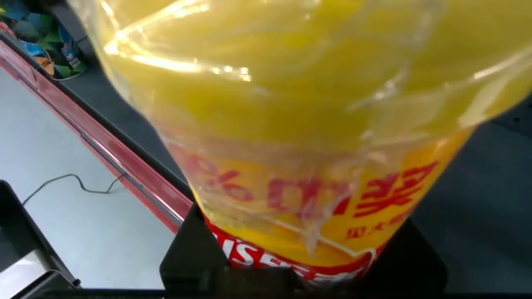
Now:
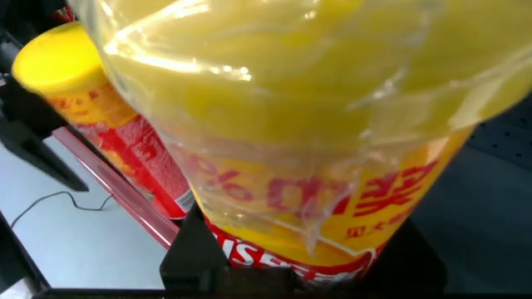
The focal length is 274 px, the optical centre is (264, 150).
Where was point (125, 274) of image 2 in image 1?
[132, 255]
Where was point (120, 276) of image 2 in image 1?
[126, 257]
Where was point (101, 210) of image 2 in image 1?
[108, 193]
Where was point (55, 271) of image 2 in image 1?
[64, 250]
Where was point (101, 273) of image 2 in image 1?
[109, 254]
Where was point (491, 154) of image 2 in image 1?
[511, 130]
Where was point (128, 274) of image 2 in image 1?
[135, 255]
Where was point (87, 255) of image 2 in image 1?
[95, 236]
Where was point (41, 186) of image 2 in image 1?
[52, 168]
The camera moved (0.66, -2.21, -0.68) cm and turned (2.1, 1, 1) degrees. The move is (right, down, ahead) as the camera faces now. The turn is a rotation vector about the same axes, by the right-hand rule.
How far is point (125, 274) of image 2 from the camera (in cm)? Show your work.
Match in image 1: (132, 255)
Lens distortion: small
Without the rotation = (132, 255) rotated by (-2.1, -1, -1) degrees = (126, 270)
Disparity in y = 270 − 274 = -4 px, too small to triangulate
Depth ≈ 116.7 cm
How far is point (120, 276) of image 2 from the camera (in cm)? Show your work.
Match in image 1: (126, 257)
Lens distortion: small
Without the rotation = (126, 257) rotated by (-2.1, -1, -1) degrees = (120, 272)
Disparity in y = 272 − 276 = -4 px, too small to triangulate
Depth ≈ 116.5 cm
